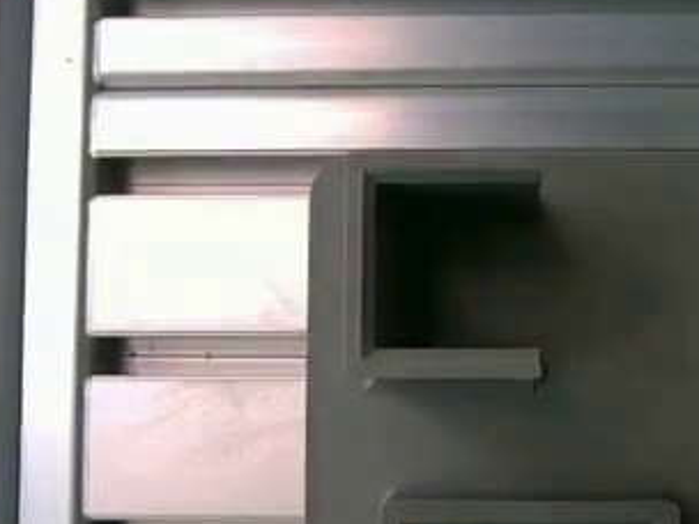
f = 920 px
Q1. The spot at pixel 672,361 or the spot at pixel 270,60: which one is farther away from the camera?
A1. The more distant is the spot at pixel 270,60.

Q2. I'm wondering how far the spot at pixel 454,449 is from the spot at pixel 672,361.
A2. The distance is about 49 mm.

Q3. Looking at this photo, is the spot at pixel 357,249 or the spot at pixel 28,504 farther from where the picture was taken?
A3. The spot at pixel 28,504.

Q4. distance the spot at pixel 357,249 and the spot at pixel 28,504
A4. It's about 104 mm.

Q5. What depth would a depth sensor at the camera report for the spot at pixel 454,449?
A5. It's about 186 mm away.

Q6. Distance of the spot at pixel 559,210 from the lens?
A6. It's roughly 190 mm from the lens.

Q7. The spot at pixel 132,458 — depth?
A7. Roughly 205 mm.

